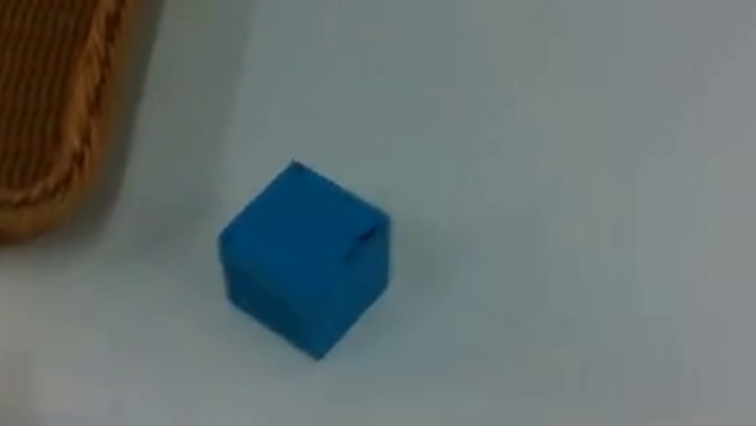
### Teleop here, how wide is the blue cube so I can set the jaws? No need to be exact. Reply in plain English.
To grasp the blue cube, the gripper must open about 7 cm.

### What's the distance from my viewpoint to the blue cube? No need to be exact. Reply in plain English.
Judging by eye, the blue cube is 46 cm from the camera.

